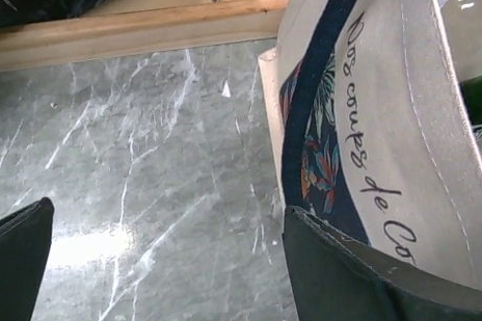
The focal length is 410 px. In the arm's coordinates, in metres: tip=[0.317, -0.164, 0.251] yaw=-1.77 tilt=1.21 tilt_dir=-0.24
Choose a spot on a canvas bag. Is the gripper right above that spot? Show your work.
Canvas bag: at (382, 161)
Spot straight below the gripper: (152, 266)
Offset right in the image ≈ 0.107 m
Offset up in the image ≈ 0.036 m
Image right, in the arm's axes = (cos(yaw), sin(yaw)) = (cos(-1.77), sin(-1.77)) = (-0.198, -0.980)
Image up, in the arm's axes = (-sin(yaw), cos(yaw)) = (0.980, -0.198)
Move = offset right × image right + offset up × image up = 0.107 × (-0.198, -0.980) + 0.036 × (0.980, -0.198) = (0.014, -0.112) m
Target = tip + move = (0.317, -0.164) + (0.014, -0.112) = (0.331, -0.276) m
Length of the move = √(0.014² + (-0.112)²) = 0.113 m
Lined up (within 0.02 m)? 0.113 ≥ 0.02, so no
